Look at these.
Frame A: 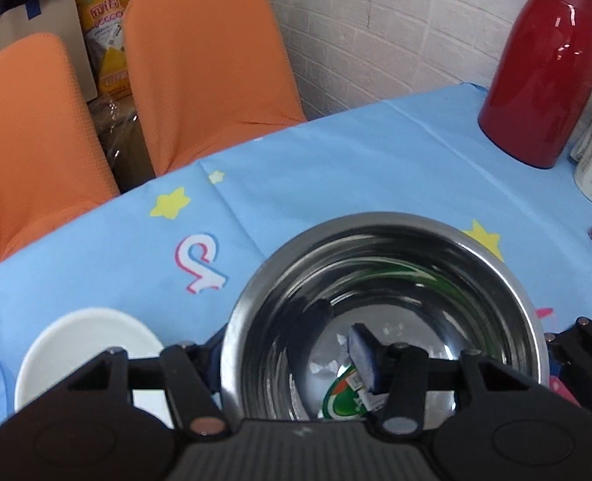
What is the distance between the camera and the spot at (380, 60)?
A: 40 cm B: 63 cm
B
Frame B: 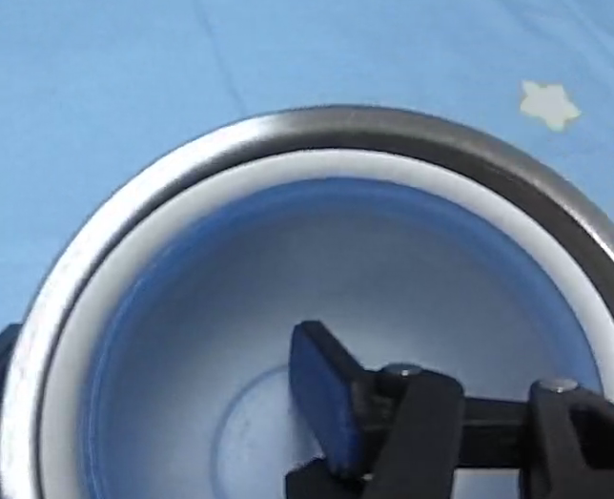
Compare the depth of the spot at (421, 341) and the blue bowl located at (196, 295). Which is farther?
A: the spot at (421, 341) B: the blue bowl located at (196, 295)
A
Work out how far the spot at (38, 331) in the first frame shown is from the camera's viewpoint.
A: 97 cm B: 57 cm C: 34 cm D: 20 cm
D
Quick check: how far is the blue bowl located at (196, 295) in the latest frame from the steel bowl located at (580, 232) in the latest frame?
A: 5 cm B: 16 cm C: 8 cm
C
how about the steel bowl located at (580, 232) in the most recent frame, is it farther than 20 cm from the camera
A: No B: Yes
A
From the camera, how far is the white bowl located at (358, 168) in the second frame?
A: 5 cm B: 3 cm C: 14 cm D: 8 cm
C
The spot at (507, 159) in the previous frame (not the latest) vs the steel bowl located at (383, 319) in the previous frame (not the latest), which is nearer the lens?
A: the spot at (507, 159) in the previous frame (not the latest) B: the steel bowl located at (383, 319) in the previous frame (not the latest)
B
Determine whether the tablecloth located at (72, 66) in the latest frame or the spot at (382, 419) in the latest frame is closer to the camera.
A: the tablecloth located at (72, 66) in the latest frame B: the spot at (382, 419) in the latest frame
B
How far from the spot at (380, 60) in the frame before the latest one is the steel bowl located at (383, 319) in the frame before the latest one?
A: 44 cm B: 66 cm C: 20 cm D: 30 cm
B
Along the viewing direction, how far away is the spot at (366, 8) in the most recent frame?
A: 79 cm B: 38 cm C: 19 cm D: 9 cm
B
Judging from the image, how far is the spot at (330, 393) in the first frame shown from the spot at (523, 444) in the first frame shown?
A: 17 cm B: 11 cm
B
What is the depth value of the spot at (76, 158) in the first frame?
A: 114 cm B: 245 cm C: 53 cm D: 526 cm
C
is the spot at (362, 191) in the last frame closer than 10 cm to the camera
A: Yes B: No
B
